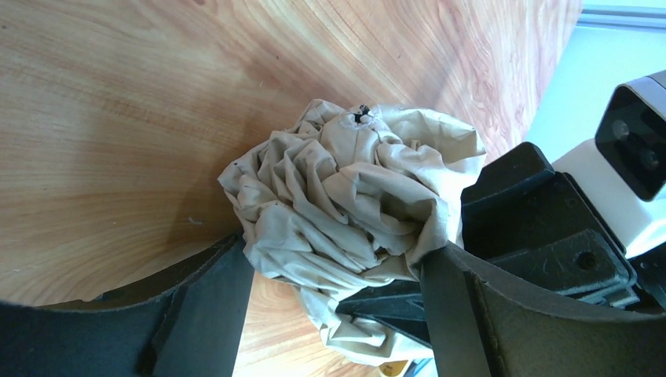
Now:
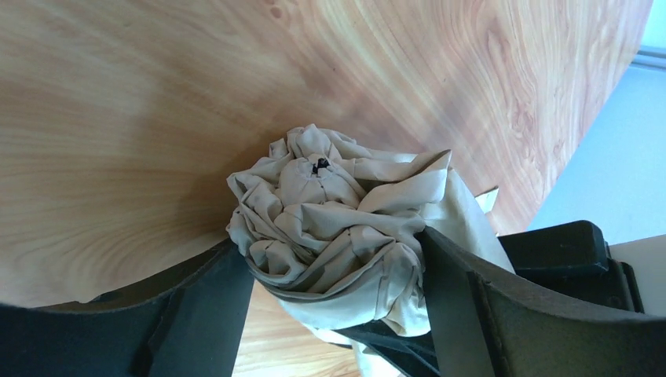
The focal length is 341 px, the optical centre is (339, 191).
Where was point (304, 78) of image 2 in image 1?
[244, 70]
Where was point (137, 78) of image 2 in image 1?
[36, 91]
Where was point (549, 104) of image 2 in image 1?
[506, 70]
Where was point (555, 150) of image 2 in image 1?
[517, 116]
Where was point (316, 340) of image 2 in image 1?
[302, 342]
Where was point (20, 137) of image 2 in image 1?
out of view
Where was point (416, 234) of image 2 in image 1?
moved
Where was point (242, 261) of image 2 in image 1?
on the gripper
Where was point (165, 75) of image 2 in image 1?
[73, 84]
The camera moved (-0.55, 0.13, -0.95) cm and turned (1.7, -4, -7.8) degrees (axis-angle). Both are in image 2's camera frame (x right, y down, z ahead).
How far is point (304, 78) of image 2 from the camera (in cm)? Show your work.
Match in image 1: (244, 70)
Lens distortion: small
Corrected for the turn = (244, 70) rotated by (-1.7, 4, 7.8) degrees = (286, 73)
Disparity in x = 286 - 304 = -18 px
Pixels from centre = 286 - 339 = -53 px
Depth = (focal length × move right - pixels from centre × move ahead) / disparity = (341 × (-0.55) - (-53) × (-0.95)) / (-18) = (-187.55 - 50.35) / (-18) = -237.9 / (-18) = 13.2 cm
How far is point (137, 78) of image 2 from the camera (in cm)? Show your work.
Match in image 1: (36, 91)
Lens distortion: small
Corrected for the turn = (36, 91) rotated by (-1.7, 4, 7.8) degrees = (93, 71)
Disparity in x = 93 - 137 = -44 px
Pixels from centre = 93 - 339 = -246 px
Depth = (focal length × move right - pixels from centre × move ahead) / disparity = (341 × (-0.55) - (-246) × (-0.95)) / (-44) = (-187.55 - 233.7) / (-44) = -421.25 / (-44) = 9.6 cm
